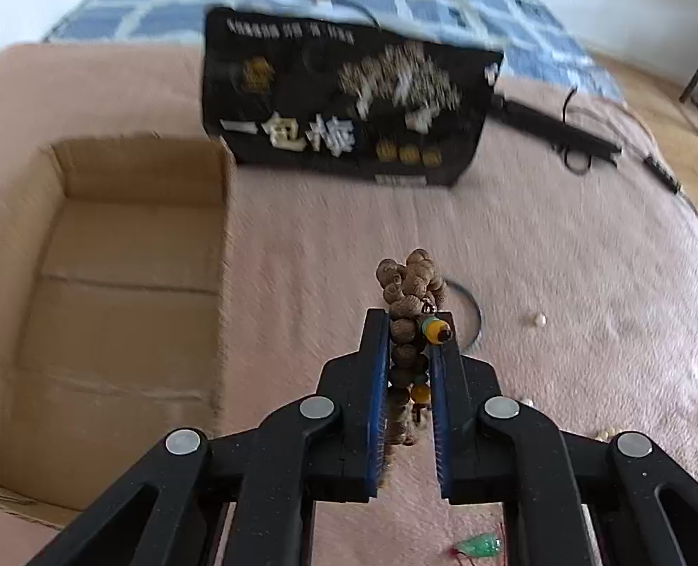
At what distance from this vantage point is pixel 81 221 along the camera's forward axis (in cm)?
30.4

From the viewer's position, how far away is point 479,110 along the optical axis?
1.051ft

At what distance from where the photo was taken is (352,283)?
0.322 meters

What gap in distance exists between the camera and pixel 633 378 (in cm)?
30.3

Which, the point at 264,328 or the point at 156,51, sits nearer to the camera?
the point at 264,328

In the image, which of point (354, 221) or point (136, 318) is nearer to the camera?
point (136, 318)

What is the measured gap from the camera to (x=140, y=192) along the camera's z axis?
317mm

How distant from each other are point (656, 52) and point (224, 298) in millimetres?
2182

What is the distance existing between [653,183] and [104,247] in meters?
0.625

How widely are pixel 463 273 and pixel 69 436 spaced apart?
316 millimetres

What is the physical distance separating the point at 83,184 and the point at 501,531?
15.68 inches

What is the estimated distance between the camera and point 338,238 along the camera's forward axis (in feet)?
1.122

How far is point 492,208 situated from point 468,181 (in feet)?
0.127

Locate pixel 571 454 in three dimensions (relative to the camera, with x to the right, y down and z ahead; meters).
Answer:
(0.040, 0.034, 0.069)

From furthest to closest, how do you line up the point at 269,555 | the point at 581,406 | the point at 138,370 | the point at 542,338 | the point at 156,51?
1. the point at 156,51
2. the point at 542,338
3. the point at 581,406
4. the point at 138,370
5. the point at 269,555

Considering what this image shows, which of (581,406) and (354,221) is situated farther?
(354,221)

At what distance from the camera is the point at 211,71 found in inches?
11.66

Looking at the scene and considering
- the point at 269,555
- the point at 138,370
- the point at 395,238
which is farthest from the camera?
the point at 395,238

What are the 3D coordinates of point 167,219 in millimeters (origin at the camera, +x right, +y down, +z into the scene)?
(-145, -45, 320)

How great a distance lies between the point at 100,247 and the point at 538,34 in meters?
0.850

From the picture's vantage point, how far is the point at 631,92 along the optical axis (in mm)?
1334

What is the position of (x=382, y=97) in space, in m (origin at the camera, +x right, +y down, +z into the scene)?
(0.024, -0.144, 0.316)

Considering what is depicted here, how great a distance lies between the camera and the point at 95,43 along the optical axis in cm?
43.4
